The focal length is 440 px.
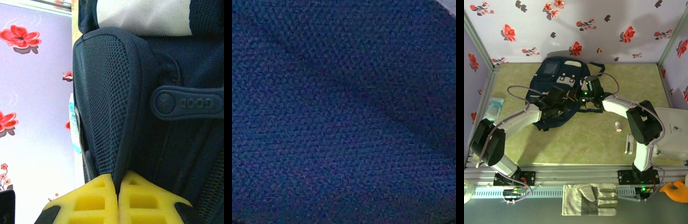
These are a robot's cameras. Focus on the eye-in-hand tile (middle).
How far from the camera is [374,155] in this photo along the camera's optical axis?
0.242 ft

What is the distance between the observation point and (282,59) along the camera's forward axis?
0.070m

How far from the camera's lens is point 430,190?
7.6 centimetres

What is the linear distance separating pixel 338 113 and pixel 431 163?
19 millimetres

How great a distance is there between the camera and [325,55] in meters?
0.071

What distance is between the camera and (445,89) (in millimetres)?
75

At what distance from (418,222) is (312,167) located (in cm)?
2.2

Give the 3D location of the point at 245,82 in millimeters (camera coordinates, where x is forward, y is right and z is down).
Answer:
(69, -15, -5)

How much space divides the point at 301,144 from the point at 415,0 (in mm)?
29

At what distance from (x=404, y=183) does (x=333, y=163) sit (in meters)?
0.013

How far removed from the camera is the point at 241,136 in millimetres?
69

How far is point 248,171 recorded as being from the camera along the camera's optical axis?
6.9 centimetres

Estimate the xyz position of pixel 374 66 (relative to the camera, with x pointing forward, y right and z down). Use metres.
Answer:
(0.073, 0.005, -0.007)

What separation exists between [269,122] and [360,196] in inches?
0.76

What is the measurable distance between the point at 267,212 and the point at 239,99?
0.060 feet

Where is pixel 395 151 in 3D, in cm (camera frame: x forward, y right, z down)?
(7.5, 0.9, 0.7)

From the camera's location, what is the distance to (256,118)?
0.229ft

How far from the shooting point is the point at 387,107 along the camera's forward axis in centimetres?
7.6
